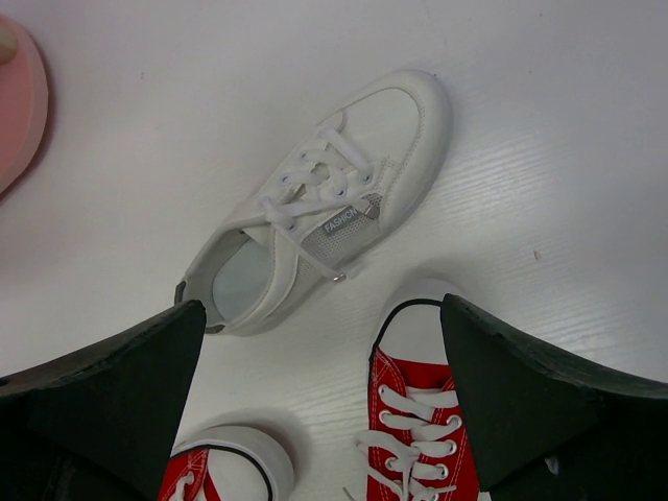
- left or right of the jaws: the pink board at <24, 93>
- left
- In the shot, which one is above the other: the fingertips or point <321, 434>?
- the fingertips
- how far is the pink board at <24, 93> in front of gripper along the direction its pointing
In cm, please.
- roughly 27.3 centimetres
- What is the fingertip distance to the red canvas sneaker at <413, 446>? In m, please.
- roughly 0.165 metres
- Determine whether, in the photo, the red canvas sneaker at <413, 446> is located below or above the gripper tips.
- below
